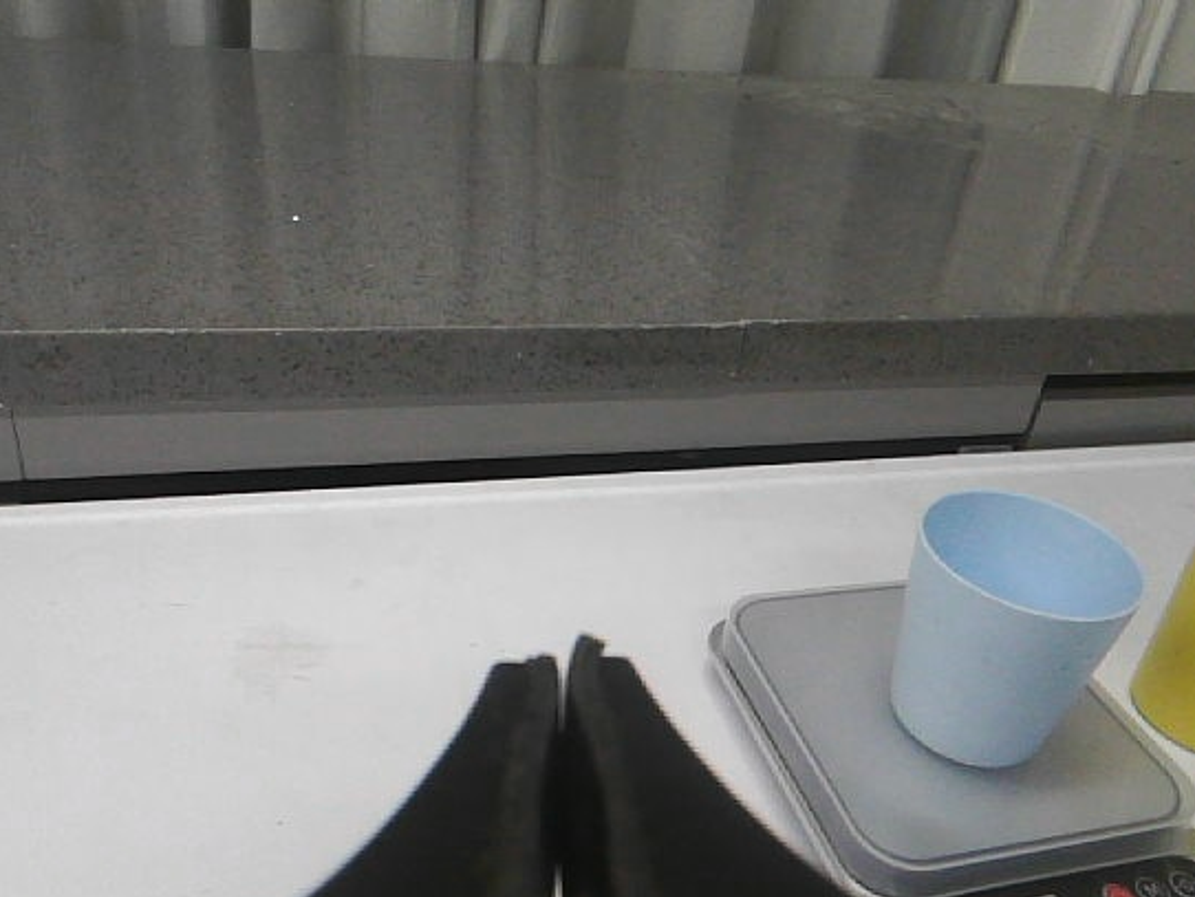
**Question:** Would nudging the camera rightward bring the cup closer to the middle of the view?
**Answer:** Yes.

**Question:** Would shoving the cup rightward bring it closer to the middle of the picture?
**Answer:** No.

